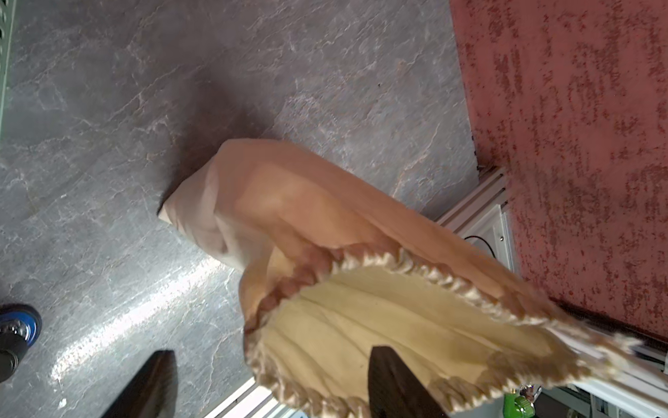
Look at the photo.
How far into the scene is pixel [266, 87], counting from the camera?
approx. 39.7 centimeters
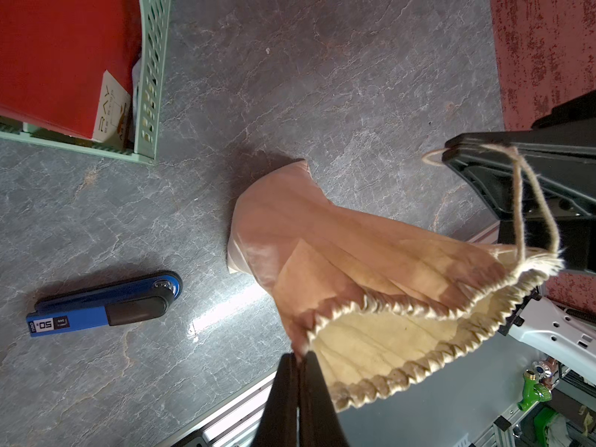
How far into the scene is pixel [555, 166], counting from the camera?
approx. 12.8 centimeters
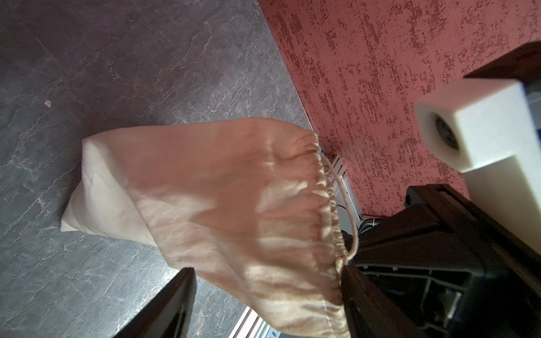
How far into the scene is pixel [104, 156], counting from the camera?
approx. 17.0 centimeters
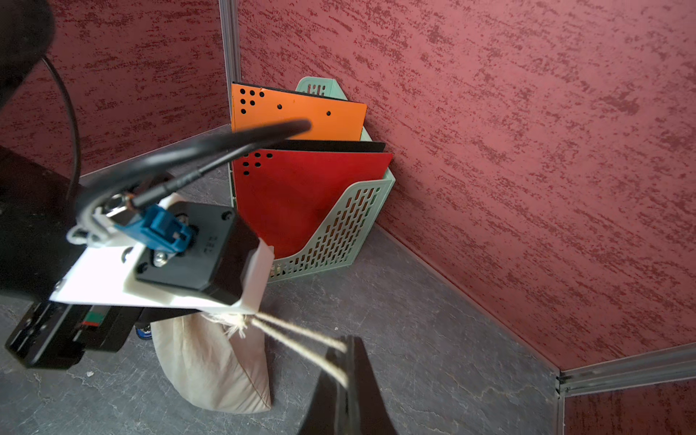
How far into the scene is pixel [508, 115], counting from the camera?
approx. 41.6 centimeters
